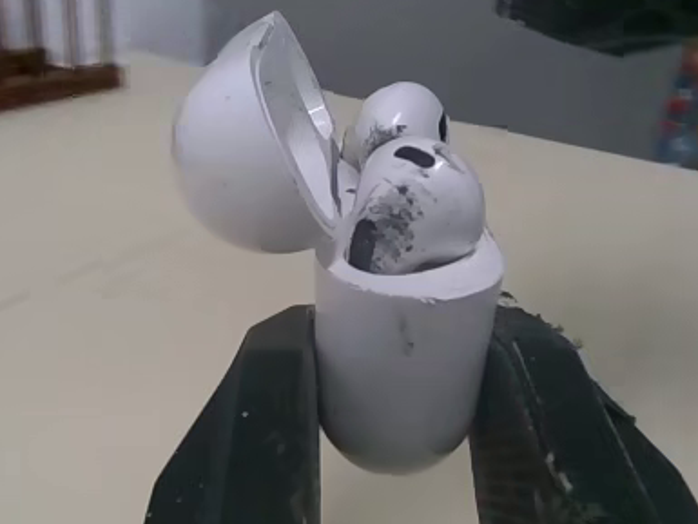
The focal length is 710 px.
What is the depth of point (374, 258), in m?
0.072
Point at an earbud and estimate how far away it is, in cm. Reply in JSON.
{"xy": [416, 220], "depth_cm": 7.2}
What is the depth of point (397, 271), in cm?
7.2
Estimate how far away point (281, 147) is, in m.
0.068
